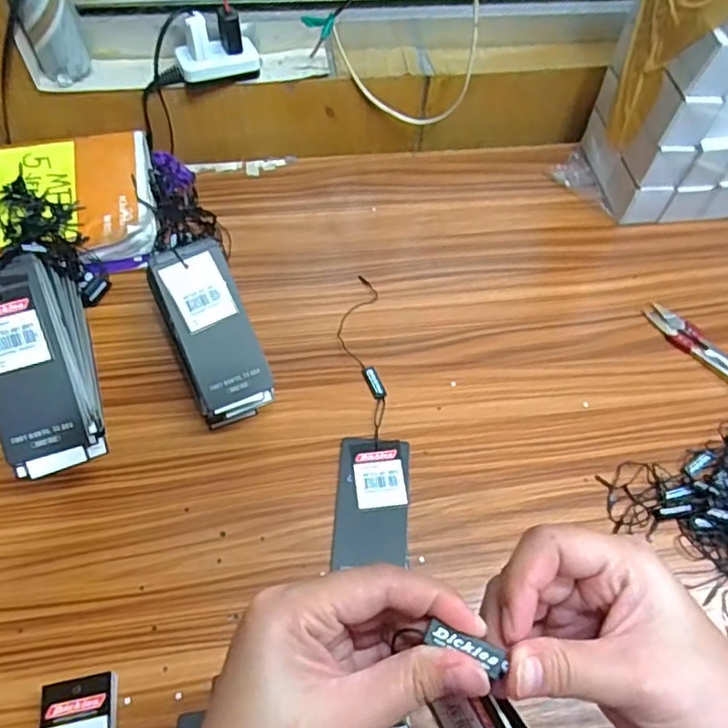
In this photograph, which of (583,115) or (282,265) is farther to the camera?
(583,115)

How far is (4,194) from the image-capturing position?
1.791ft

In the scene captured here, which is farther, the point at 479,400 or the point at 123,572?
the point at 479,400

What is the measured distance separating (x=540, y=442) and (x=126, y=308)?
35.2 cm

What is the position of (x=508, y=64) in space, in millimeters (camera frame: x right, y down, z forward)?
(145, -301, 612)

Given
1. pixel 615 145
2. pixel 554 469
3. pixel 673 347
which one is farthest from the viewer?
pixel 615 145

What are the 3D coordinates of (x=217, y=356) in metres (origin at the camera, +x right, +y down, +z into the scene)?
(-0.102, -0.005, 0.425)

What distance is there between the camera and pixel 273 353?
489 mm

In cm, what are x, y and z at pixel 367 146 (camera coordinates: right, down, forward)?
(0.3, -23.3, 65.3)

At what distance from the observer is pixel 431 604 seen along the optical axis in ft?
0.690

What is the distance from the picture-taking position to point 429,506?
42.8cm

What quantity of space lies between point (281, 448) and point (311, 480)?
0.110 ft

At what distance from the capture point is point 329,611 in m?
0.206

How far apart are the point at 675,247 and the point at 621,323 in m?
0.110

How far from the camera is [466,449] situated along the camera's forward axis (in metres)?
0.452

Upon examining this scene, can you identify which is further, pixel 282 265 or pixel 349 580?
pixel 282 265

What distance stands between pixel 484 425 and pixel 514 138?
1.184ft

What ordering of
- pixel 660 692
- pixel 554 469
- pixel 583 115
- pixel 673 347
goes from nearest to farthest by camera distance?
1. pixel 660 692
2. pixel 554 469
3. pixel 673 347
4. pixel 583 115

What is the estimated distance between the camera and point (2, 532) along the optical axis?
40.4cm

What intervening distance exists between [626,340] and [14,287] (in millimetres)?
462

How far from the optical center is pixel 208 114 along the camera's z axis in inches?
23.25

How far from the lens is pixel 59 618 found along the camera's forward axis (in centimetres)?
37.7

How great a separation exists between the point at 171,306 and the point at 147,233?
14.8cm
